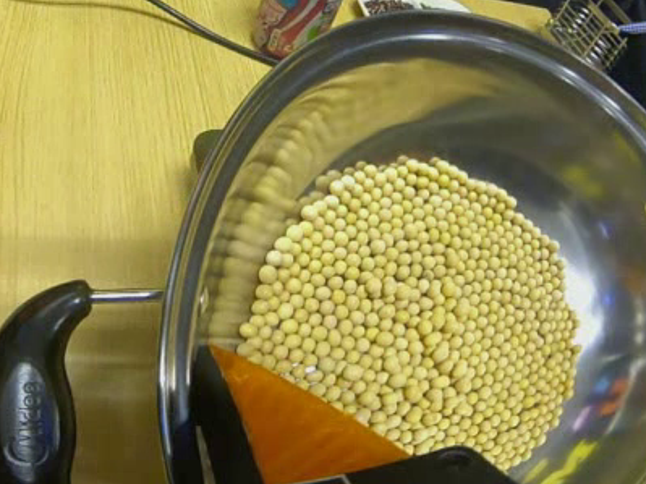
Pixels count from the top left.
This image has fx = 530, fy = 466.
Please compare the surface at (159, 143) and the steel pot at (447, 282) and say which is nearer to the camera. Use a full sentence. Of the steel pot at (447, 282) and the surface at (159, 143), the one nearer the lens is the steel pot at (447, 282).
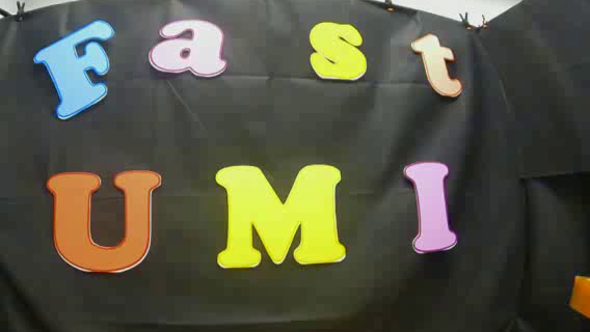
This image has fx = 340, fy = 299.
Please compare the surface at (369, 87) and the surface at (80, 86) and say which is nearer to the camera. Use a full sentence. Of the surface at (80, 86) and the surface at (369, 87), the one nearer the lens is the surface at (80, 86).
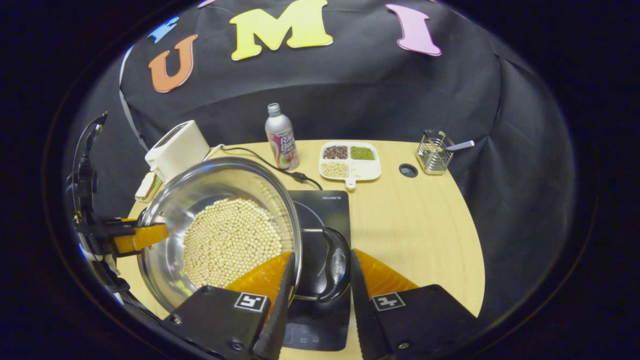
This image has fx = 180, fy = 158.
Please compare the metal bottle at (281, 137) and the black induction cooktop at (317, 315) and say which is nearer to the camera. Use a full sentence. Of the black induction cooktop at (317, 315) and the metal bottle at (281, 137), the one nearer the lens is the black induction cooktop.
